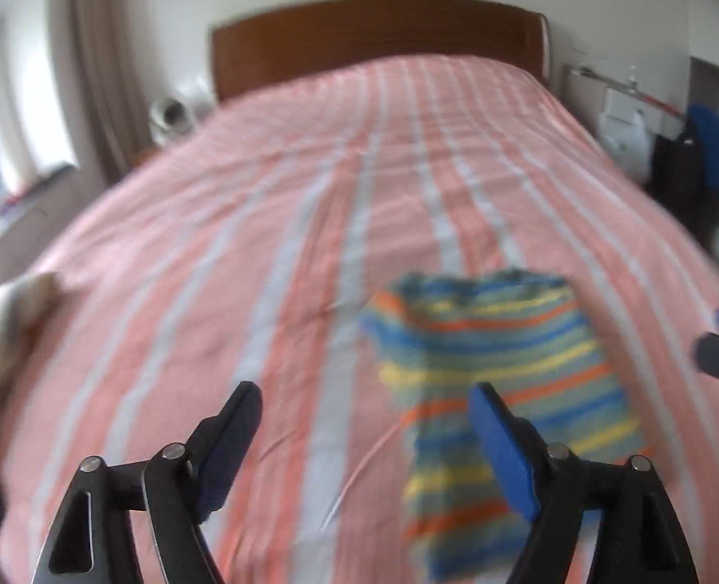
[request] Where along the depth axis is the wooden headboard @ 377,38, counting from the camera?
[reply] 118.5 centimetres.
[request] Give me the depth of the pink striped bed @ 264,229.
[reply] 41.2 centimetres.
[request] How much distance separates the camera from the spot at 172,192?
[reply] 58.4 centimetres.
